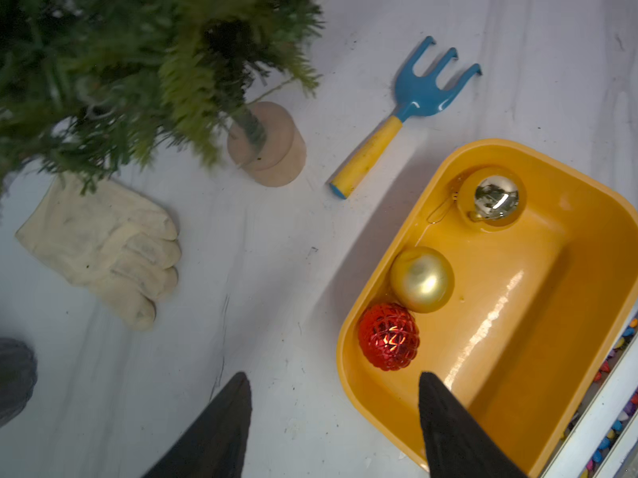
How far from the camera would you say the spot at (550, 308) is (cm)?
23.4 cm
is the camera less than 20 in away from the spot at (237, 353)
yes
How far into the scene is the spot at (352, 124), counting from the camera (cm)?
32.3 cm
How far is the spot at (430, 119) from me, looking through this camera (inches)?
11.9 in
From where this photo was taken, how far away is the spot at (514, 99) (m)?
0.282 m
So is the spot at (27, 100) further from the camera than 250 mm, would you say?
no
